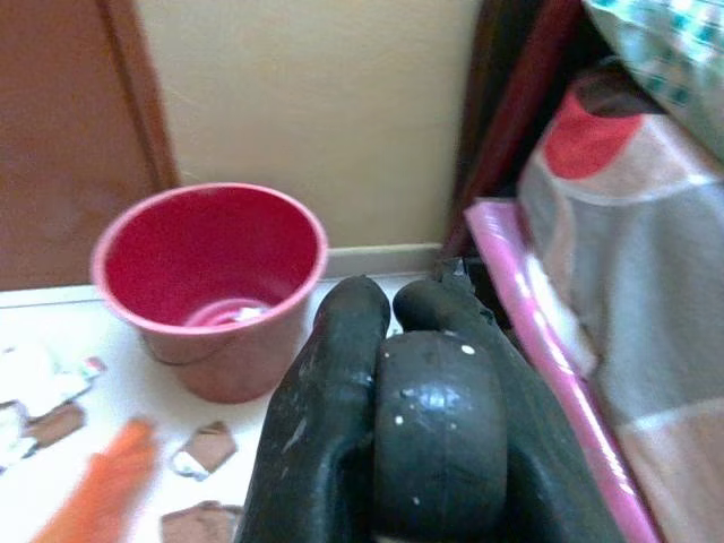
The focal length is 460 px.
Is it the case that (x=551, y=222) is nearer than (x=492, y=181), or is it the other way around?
(x=551, y=222)

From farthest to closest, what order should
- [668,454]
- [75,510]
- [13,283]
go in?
[13,283]
[75,510]
[668,454]

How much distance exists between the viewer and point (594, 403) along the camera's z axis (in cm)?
48.0

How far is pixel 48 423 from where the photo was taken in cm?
69.9

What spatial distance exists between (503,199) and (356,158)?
0.795ft

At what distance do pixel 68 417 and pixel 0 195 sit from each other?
349mm

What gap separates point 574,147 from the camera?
1.674 ft

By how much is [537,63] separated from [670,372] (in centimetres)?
34.9

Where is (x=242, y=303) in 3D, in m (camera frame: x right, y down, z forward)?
(-0.227, 0.072, 0.850)

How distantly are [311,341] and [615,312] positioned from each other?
1.509 feet

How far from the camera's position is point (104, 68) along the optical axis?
0.58 meters

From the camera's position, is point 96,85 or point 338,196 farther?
point 338,196

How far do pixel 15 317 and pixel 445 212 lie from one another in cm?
78.7

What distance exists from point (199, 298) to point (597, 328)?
0.63 metres

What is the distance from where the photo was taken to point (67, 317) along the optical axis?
0.82 metres

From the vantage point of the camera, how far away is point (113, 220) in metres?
0.76

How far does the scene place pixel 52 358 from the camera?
30.32 inches

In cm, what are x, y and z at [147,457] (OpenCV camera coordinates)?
(-31.8, 28.1, 67.0)

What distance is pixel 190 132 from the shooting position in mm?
668

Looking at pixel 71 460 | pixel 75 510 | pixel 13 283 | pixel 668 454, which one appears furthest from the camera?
pixel 13 283

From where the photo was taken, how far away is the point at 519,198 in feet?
2.03

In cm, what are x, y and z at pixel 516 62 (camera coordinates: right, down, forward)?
(19.0, -25.6, 59.1)

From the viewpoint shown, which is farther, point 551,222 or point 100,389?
point 100,389
